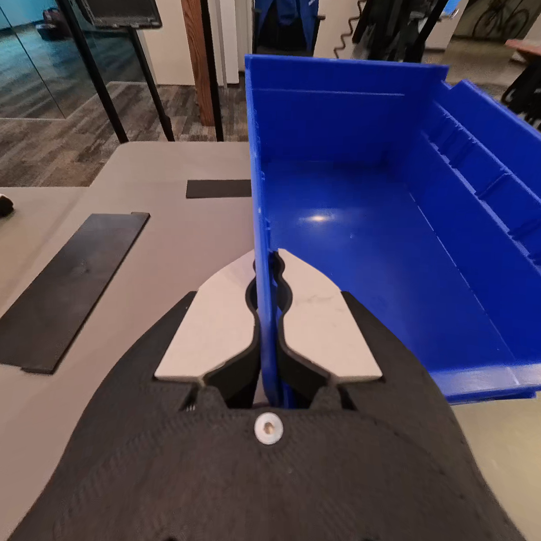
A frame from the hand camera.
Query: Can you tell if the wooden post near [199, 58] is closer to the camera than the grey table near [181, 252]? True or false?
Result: false
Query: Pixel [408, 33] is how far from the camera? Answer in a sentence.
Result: It's about 2.874 meters away.
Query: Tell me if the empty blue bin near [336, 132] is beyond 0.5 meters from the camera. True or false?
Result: false
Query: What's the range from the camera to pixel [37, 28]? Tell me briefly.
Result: Close to 4.111 meters.
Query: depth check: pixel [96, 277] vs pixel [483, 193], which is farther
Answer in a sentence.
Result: Pixel [96, 277] is more distant.
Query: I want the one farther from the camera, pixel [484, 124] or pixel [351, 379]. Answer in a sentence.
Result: I'd go with pixel [484, 124].
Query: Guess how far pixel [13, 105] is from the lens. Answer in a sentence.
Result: It's roughly 2.429 meters from the lens.
